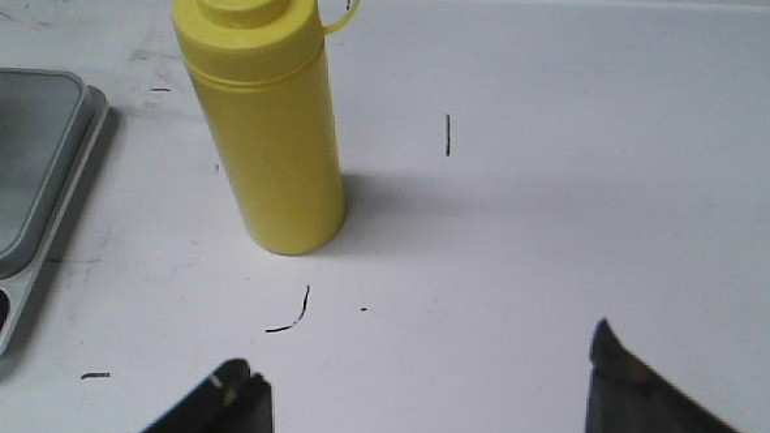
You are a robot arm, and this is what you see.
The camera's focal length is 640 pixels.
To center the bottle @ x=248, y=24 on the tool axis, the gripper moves 0.07 m to the left and 0.06 m up.
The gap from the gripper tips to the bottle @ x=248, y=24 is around 0.19 m.
